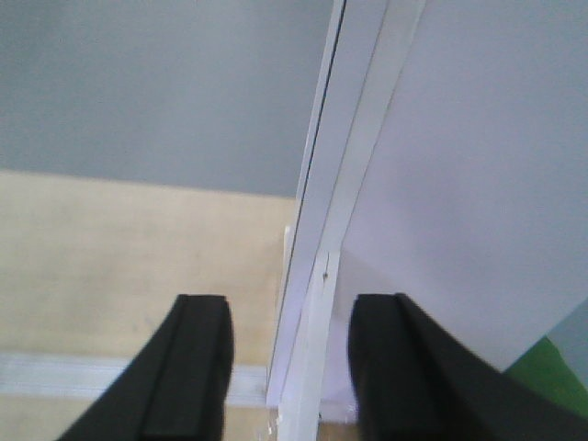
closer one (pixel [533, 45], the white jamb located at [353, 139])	Pixel [533, 45]
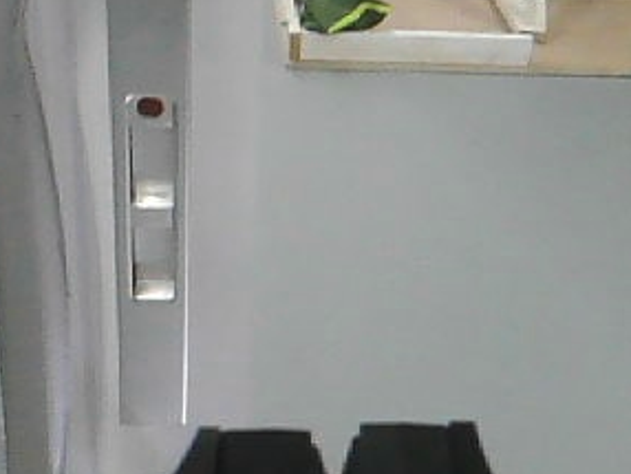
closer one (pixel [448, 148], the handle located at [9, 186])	The handle located at [9, 186]
